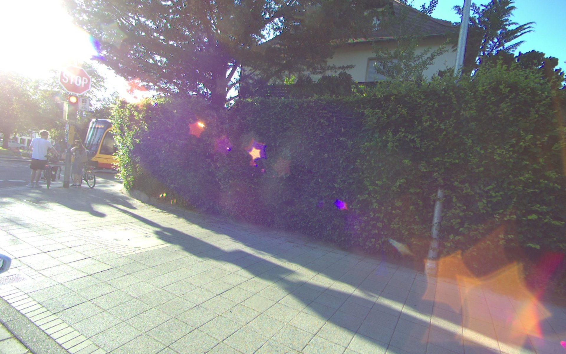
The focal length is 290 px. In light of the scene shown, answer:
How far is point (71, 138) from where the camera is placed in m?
50.4

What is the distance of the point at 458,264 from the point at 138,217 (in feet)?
21.2

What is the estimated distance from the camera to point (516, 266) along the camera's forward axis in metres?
4.37

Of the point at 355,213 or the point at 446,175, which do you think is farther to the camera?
the point at 355,213

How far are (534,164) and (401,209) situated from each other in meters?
1.91

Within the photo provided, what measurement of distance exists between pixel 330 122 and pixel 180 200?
15.0 feet

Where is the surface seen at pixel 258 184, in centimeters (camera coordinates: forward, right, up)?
(643, -58, 2)

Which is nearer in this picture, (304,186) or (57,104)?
(304,186)

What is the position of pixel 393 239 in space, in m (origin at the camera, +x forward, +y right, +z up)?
(5.15, 1.94, -0.94)

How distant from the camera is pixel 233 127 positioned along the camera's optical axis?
6726 millimetres

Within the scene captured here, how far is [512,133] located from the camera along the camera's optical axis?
4174mm

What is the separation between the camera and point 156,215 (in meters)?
7.15

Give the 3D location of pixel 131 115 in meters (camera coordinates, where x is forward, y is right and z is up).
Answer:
(8.79, -4.61, 2.01)

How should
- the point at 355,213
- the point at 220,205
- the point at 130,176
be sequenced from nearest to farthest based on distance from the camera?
the point at 355,213, the point at 220,205, the point at 130,176

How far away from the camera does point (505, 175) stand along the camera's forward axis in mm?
4295

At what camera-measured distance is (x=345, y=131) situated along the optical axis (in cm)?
543

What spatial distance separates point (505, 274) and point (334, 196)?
2.88m

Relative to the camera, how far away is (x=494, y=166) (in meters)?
4.33

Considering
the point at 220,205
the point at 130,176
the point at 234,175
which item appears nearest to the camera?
the point at 234,175

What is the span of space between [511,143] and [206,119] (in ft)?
21.8

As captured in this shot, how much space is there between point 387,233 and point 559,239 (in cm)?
225

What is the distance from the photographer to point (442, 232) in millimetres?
4718

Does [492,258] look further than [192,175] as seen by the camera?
No
